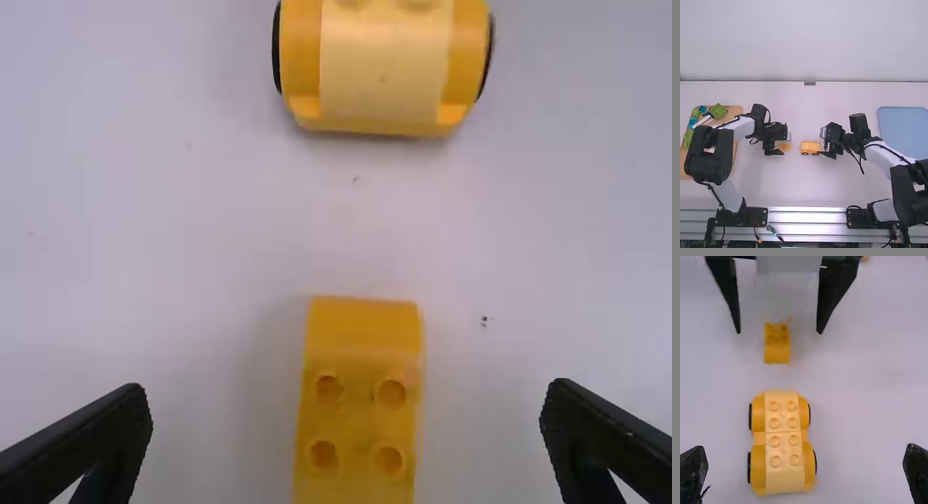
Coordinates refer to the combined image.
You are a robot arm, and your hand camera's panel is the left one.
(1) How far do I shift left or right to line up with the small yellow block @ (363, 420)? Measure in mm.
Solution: 4 mm to the right
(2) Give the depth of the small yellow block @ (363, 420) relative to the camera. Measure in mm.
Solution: 105 mm
